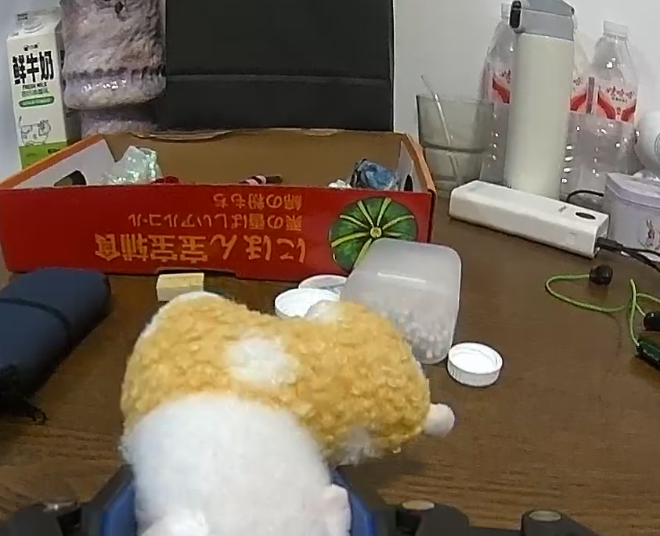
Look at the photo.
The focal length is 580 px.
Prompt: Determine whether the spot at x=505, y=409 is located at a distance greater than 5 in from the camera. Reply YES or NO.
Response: YES.

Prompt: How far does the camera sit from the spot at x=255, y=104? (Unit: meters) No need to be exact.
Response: 0.63

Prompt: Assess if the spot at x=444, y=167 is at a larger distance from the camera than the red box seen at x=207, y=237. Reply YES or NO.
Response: YES.

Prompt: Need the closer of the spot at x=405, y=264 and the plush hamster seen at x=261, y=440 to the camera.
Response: plush hamster seen at x=261, y=440

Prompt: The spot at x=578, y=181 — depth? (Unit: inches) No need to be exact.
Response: 26

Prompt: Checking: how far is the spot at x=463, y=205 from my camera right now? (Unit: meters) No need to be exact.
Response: 0.56

